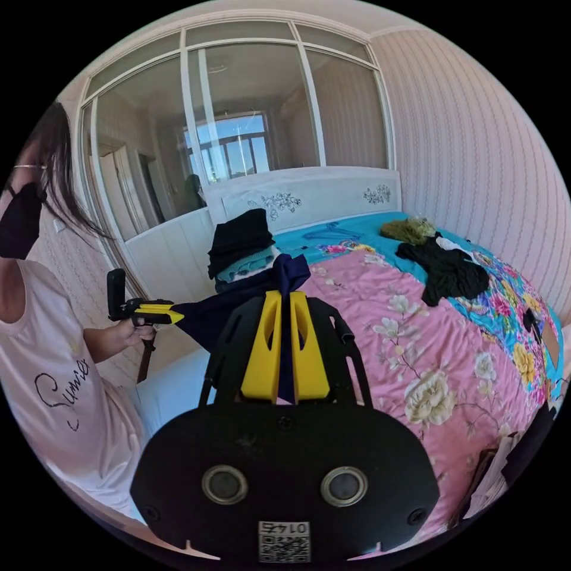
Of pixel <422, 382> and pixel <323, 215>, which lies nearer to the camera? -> pixel <422, 382>
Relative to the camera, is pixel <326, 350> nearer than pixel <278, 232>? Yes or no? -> yes
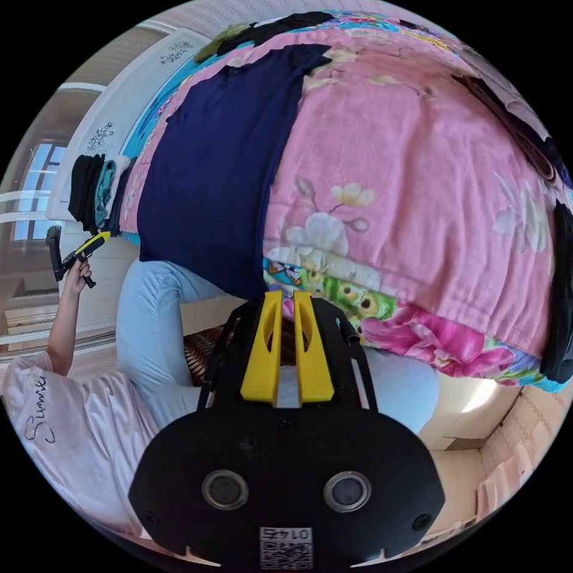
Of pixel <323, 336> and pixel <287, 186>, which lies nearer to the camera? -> pixel <323, 336>
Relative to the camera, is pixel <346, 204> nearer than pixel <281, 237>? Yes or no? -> yes
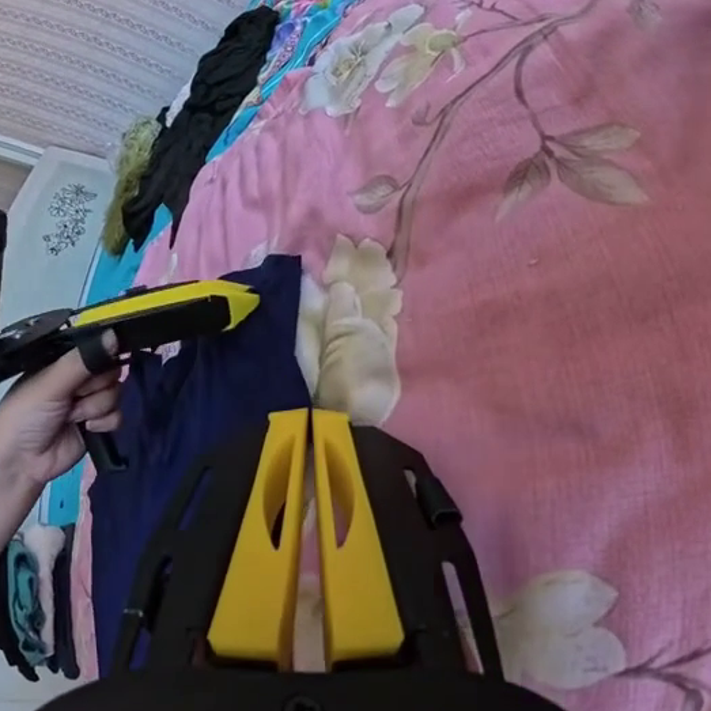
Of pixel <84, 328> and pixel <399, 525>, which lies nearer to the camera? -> pixel <399, 525>
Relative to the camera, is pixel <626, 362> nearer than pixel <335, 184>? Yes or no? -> yes
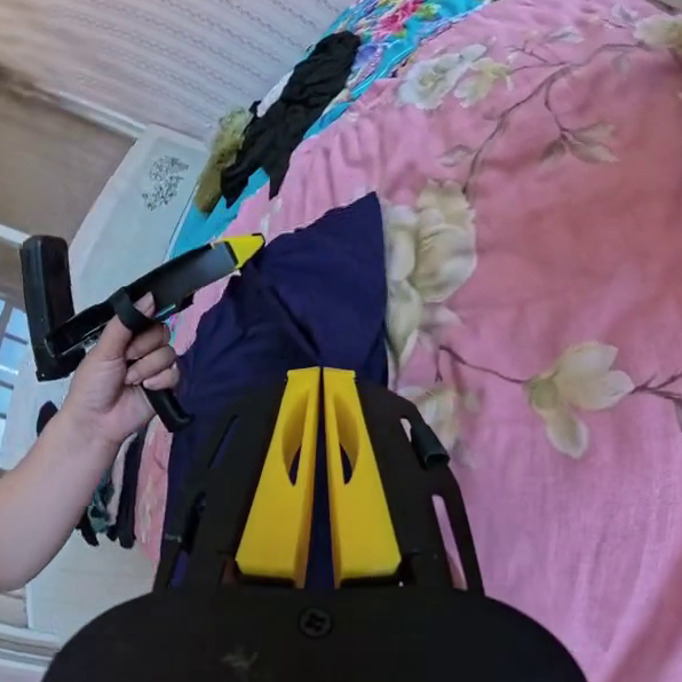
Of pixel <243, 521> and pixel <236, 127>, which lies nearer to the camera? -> pixel <243, 521>
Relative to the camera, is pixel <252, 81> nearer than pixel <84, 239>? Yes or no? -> no
